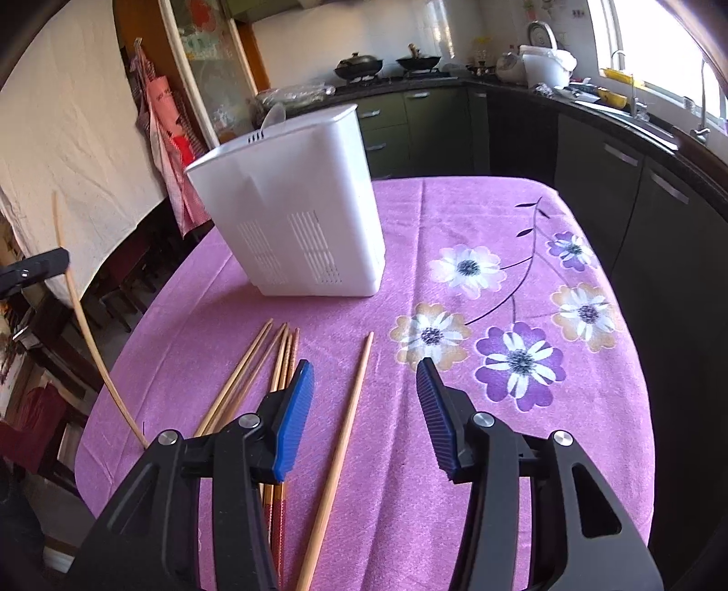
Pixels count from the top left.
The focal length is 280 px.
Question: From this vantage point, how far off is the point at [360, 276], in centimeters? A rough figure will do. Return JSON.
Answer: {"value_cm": 24}

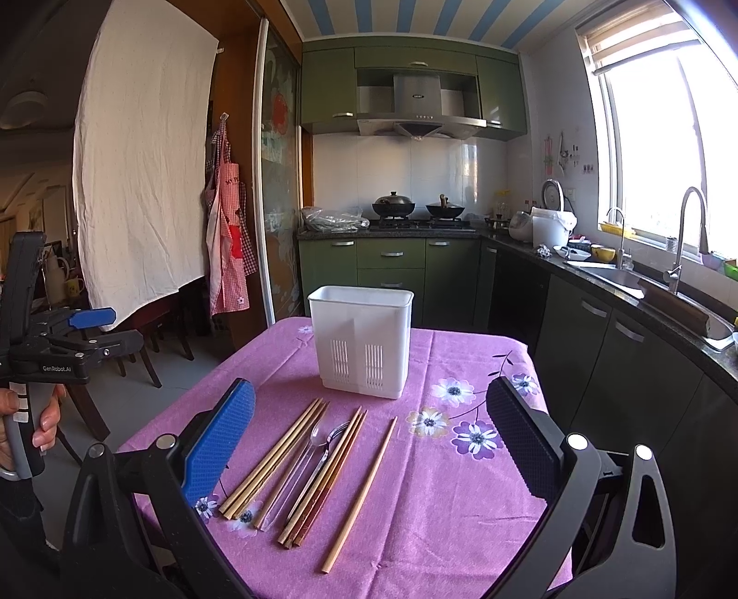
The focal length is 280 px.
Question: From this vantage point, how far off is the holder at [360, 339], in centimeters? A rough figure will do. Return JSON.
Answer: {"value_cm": 39}

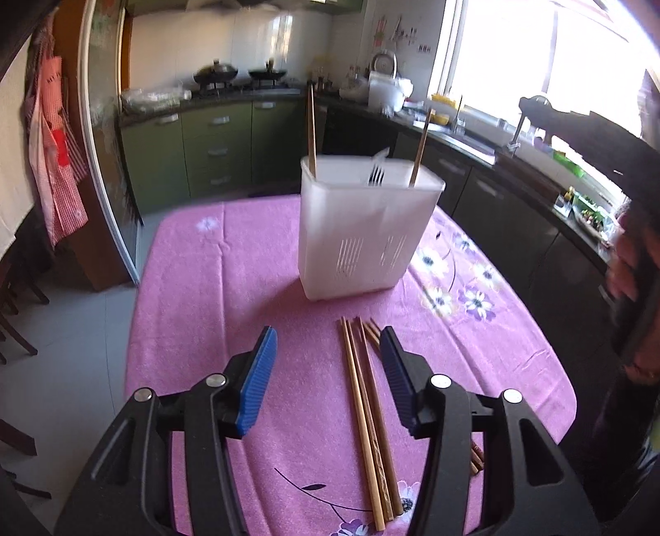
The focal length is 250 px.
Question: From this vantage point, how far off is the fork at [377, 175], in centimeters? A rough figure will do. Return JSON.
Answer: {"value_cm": 24}

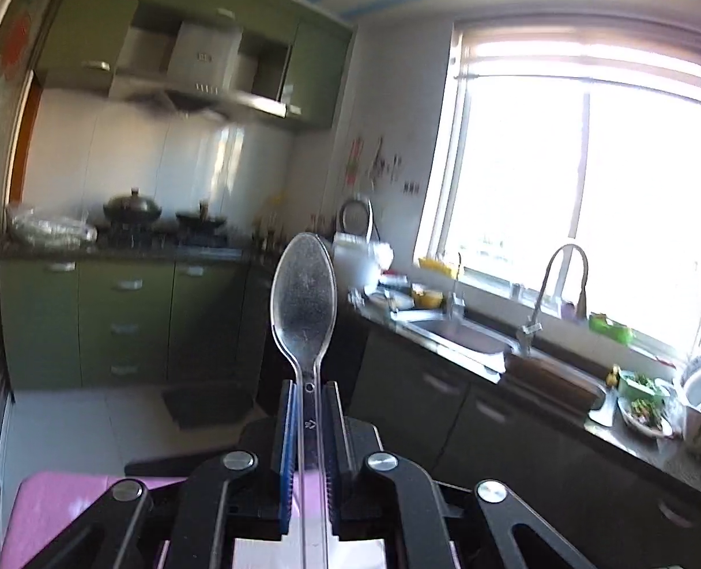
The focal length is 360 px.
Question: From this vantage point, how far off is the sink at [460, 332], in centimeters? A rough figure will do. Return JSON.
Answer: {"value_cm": 133}

